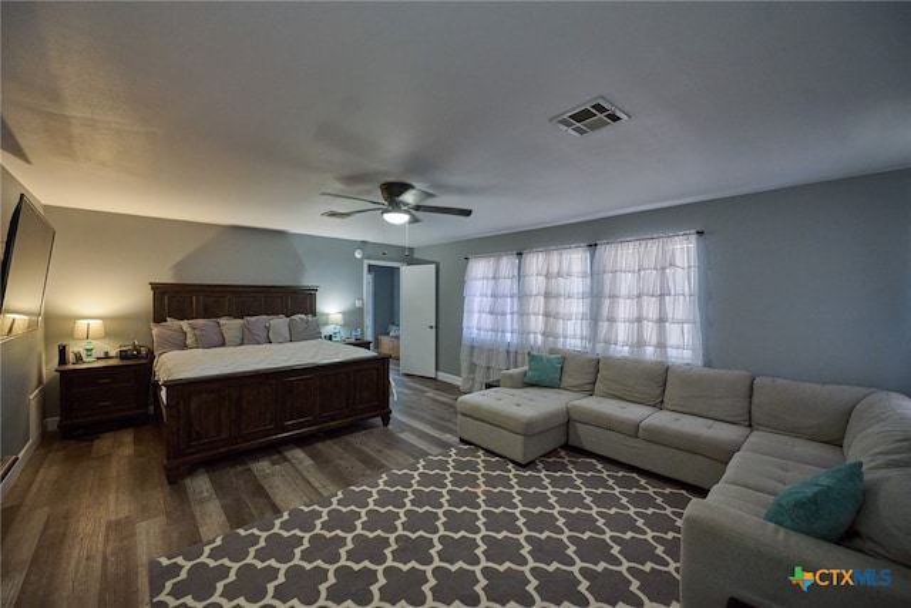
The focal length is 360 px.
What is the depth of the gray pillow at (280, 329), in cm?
496.9
